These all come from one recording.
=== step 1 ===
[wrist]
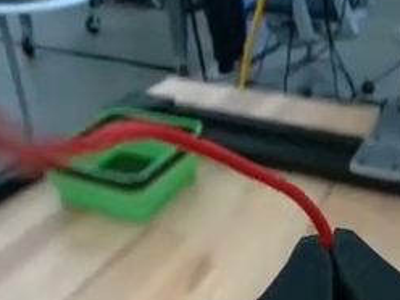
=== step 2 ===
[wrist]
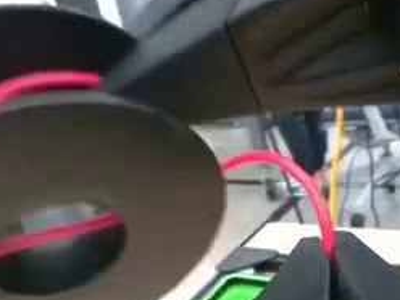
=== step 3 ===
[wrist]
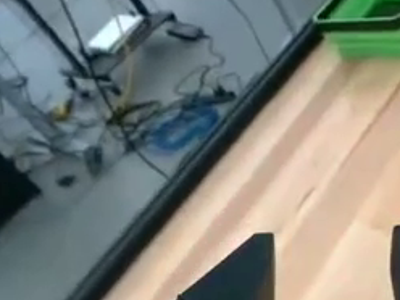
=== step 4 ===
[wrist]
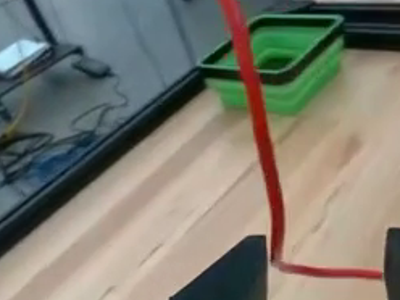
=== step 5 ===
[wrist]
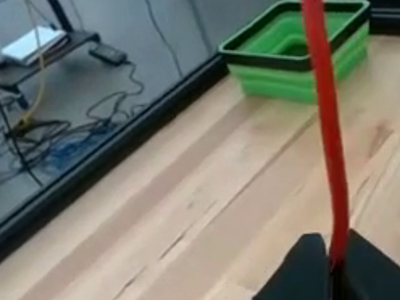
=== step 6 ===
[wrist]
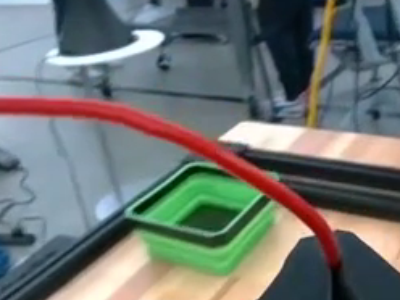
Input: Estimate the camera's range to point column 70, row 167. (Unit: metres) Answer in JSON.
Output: {"value_m": 2.54}
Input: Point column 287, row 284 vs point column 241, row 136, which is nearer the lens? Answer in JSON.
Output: {"value": "point column 287, row 284"}
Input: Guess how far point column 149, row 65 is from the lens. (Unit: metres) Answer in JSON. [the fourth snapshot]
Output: {"value_m": 2.66}
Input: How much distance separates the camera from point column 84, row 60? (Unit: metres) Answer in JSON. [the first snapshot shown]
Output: {"value_m": 3.09}
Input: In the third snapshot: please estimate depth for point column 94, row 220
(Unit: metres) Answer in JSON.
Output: {"value_m": 2.11}
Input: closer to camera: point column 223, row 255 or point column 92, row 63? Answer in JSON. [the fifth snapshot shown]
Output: {"value": "point column 223, row 255"}
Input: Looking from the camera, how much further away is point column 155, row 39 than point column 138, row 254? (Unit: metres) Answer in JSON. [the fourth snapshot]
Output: {"value_m": 2.54}
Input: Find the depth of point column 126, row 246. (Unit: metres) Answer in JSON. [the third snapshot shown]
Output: {"value_m": 0.49}
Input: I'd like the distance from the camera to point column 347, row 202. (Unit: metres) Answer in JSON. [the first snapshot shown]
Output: {"value_m": 0.46}
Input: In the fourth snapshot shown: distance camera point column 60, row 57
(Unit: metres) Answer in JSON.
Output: {"value_m": 2.80}
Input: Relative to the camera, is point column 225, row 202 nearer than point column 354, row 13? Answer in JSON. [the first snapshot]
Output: {"value": true}
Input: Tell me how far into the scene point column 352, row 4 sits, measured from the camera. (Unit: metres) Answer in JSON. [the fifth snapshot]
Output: {"value_m": 0.49}
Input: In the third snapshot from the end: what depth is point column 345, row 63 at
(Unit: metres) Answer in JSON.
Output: {"value_m": 0.53}
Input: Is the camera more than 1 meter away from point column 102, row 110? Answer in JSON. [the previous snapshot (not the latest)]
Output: {"value": true}
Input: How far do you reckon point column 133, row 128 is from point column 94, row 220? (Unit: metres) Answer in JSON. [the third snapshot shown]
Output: {"value_m": 0.53}
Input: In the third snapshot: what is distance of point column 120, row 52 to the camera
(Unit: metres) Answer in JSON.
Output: {"value_m": 2.83}
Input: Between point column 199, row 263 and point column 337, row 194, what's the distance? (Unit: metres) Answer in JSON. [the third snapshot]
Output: {"value_m": 0.13}
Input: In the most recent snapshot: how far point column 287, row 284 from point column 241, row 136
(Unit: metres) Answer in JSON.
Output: {"value_m": 0.64}
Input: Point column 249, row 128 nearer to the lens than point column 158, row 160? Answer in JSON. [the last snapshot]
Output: {"value": true}
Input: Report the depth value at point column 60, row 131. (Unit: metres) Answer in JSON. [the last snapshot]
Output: {"value_m": 2.98}
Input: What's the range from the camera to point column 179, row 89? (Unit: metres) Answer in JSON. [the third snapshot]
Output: {"value_m": 2.47}
